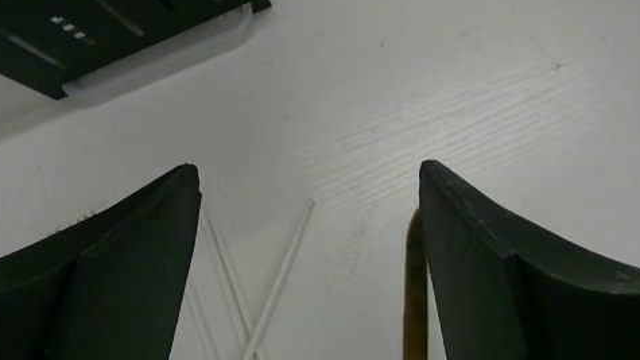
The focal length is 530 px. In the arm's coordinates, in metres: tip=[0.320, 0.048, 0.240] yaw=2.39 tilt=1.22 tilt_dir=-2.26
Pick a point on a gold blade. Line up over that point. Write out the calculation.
Gold blade: pixel (415, 252)
Going straight down, the gripper lands at: (379, 243)
Offset right in the image ≈ 0.023 m
Offset up in the image ≈ -0.006 m
Image right, in the arm's axes = (cos(yaw), sin(yaw)) = (cos(2.39), sin(2.39)) = (-0.731, 0.683)
Image up, in the arm's axes = (-sin(yaw), cos(yaw)) = (-0.683, -0.731)
Move = offset right × image right + offset up × image up = 0.023 × (-0.731, 0.683) + (-0.006) × (-0.683, -0.731) = (-0.013, 0.020) m
Target = tip + move = (0.320, 0.048) + (-0.013, 0.020) = (0.307, 0.068) m
Distance to move = √((-0.013)² + 0.020²) = 0.024 m
Lined up before the move (within 0.02 m)? 0.024 ≥ 0.02, so no
